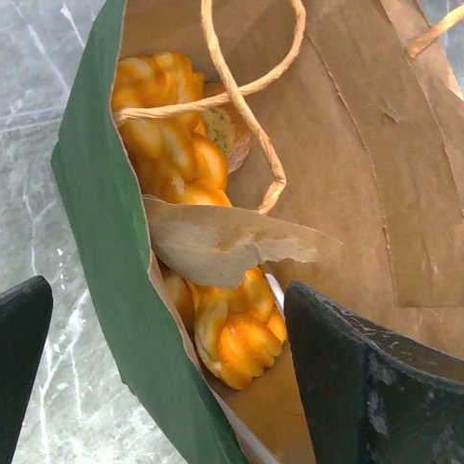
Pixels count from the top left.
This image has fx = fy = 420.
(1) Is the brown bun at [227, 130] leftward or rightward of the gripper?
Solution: right
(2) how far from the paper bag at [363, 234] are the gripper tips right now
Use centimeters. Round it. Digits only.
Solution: 14
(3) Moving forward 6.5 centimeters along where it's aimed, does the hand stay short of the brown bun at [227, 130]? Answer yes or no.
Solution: Yes
